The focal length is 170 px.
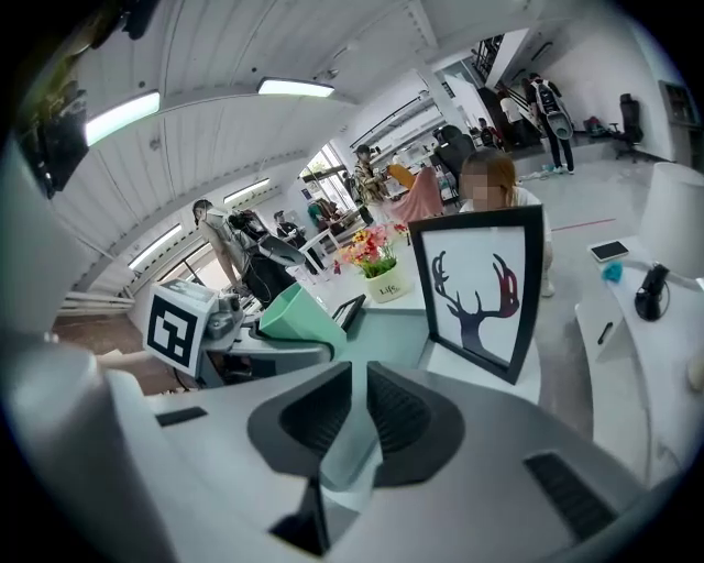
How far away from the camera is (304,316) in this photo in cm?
15.3

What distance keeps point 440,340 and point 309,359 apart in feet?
0.698

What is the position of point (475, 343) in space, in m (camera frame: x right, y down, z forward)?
(0.157, 0.084, 0.185)

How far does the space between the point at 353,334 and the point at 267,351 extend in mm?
287

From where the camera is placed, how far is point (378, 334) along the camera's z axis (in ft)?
1.154

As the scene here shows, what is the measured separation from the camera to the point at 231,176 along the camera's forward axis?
95.23 inches

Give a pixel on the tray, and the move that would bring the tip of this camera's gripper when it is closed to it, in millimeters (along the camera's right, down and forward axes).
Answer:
[398,329], offset (93, 50, 226)

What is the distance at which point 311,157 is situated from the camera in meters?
3.695

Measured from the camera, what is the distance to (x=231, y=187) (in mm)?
2615

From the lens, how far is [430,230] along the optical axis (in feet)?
0.609

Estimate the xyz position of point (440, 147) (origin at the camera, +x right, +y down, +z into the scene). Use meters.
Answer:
(0.852, -1.356, 1.326)

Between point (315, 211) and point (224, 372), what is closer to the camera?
point (224, 372)

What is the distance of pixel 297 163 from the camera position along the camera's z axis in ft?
11.748

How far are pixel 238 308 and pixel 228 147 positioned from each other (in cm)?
322.7

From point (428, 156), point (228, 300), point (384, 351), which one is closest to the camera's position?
point (228, 300)

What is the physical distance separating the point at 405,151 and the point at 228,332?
11.519 feet

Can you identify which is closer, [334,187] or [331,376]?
[331,376]

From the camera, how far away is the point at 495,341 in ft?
0.510

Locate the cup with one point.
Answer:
[295,315]
